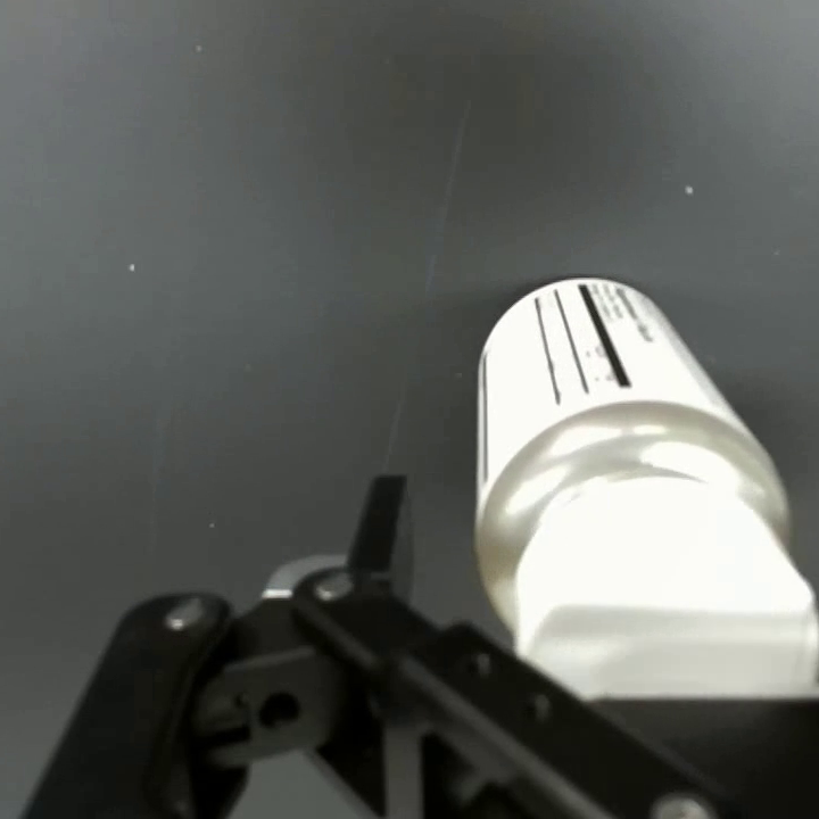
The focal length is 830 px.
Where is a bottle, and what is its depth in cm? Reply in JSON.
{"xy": [648, 593], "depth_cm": 10.6}
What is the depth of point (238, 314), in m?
0.201
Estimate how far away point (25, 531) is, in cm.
22.4
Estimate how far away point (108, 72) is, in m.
0.180
